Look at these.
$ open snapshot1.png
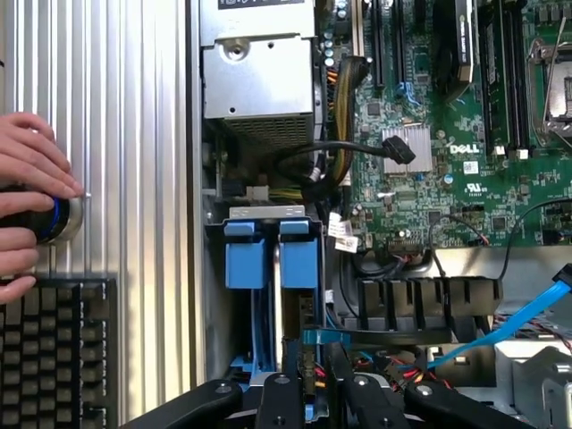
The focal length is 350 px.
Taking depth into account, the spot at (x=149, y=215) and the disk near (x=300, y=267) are 0.24 meters apart.
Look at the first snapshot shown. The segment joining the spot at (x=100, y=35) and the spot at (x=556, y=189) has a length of 0.50 meters.
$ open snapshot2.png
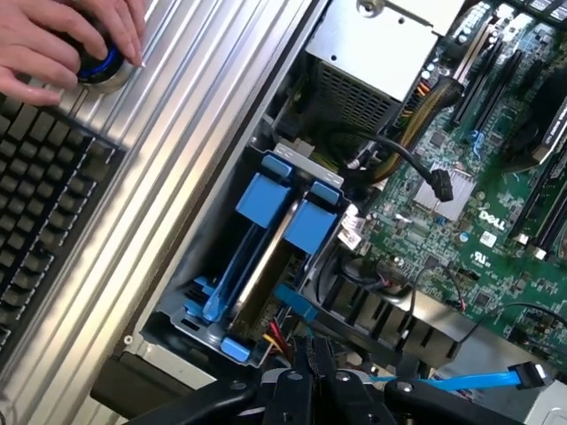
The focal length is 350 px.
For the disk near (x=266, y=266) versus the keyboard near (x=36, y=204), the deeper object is the keyboard.
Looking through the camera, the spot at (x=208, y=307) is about 0.21 meters away.
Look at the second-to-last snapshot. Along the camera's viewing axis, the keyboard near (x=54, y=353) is 0.34 meters out.
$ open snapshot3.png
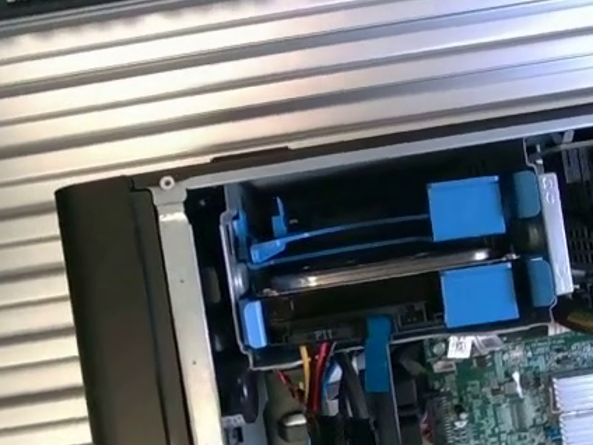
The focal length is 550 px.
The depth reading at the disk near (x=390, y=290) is 0.21 meters.
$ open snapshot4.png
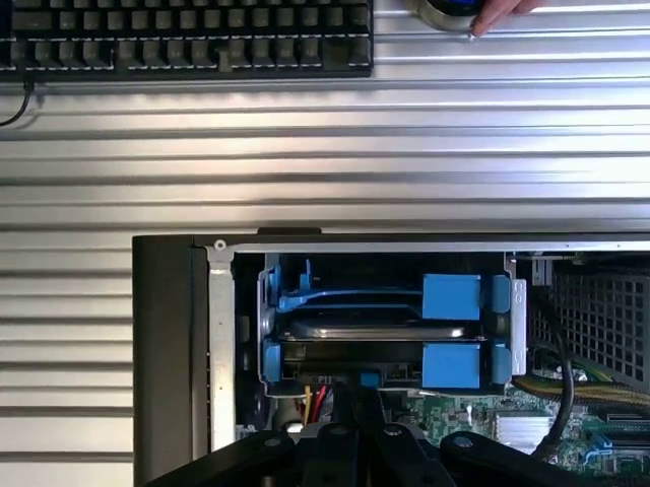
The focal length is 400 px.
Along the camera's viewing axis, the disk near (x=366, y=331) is 0.19 meters out.
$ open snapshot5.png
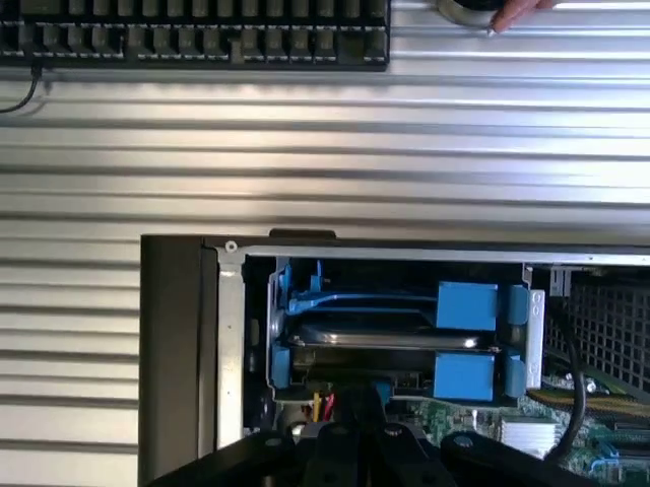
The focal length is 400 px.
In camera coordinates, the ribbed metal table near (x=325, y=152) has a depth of 0.34 meters.
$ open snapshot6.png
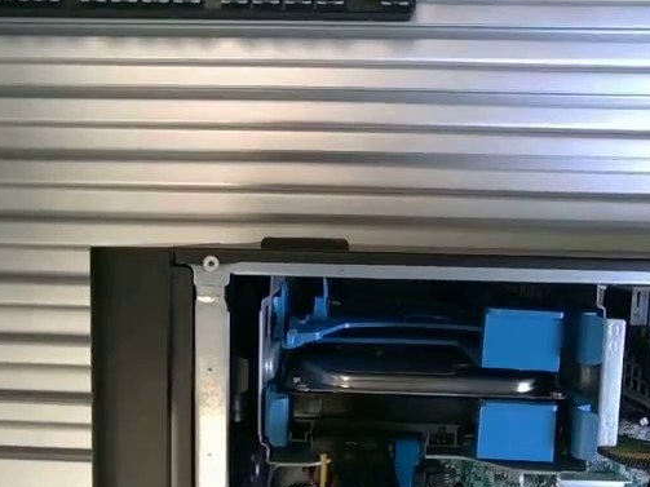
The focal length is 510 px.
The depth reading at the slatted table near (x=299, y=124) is 0.33 meters.
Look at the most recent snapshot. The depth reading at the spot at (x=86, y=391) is 0.34 meters.
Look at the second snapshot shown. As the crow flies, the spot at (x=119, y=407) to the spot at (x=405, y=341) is 0.19 meters.
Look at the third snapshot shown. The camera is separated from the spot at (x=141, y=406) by 0.19 meters.
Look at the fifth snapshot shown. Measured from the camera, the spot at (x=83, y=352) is 0.35 meters away.
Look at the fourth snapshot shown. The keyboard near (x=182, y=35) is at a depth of 0.32 meters.
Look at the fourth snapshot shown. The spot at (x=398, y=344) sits 0.19 meters from the camera.
